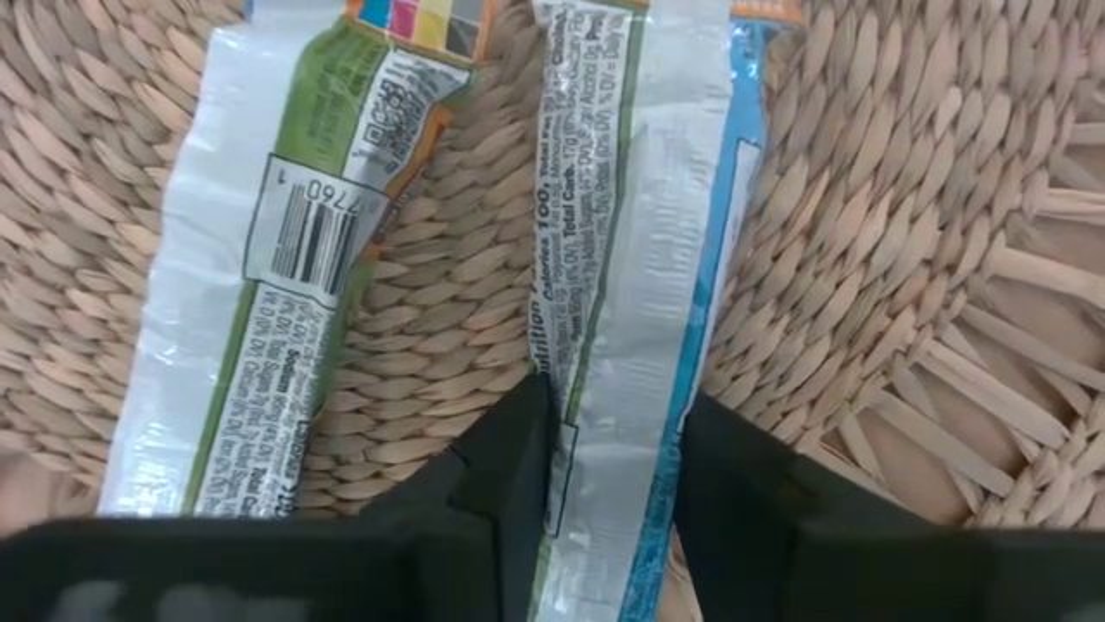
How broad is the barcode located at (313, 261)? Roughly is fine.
I'd say 1 centimeter.
